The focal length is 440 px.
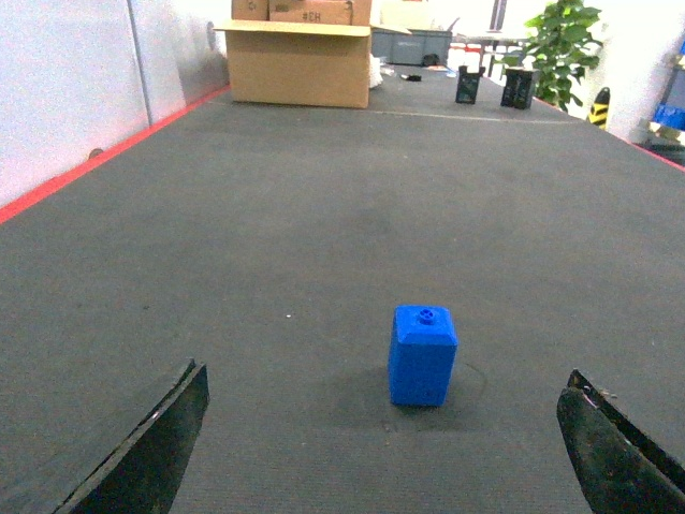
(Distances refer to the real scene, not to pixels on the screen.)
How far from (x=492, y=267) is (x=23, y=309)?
0.54m

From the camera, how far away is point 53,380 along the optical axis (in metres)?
0.37

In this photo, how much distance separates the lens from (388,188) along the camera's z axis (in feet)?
2.65

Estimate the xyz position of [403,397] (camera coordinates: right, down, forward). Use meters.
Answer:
(0.049, 0.115, 0.347)

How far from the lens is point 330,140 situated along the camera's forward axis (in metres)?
1.09

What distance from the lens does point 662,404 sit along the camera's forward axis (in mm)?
363

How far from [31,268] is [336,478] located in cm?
45.4

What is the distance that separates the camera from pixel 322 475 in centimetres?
29.8

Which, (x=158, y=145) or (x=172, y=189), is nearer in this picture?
(x=172, y=189)

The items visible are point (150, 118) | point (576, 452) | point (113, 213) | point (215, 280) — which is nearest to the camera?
point (576, 452)

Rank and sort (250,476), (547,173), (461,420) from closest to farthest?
1. (250,476)
2. (461,420)
3. (547,173)

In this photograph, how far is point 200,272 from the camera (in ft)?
1.73

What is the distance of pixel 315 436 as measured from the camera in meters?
0.33

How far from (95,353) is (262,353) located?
15.2 cm

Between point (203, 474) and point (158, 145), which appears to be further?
point (158, 145)

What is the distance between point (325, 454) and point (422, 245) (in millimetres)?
361

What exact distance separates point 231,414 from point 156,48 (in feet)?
3.81

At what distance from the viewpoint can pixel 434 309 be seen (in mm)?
348

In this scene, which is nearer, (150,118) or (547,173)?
(547,173)

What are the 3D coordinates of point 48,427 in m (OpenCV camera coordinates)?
(-0.222, 0.129, 0.327)

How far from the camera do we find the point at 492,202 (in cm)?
77.0

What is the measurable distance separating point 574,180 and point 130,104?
1035mm

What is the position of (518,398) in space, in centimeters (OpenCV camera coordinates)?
(14.9, 12.1, 36.2)
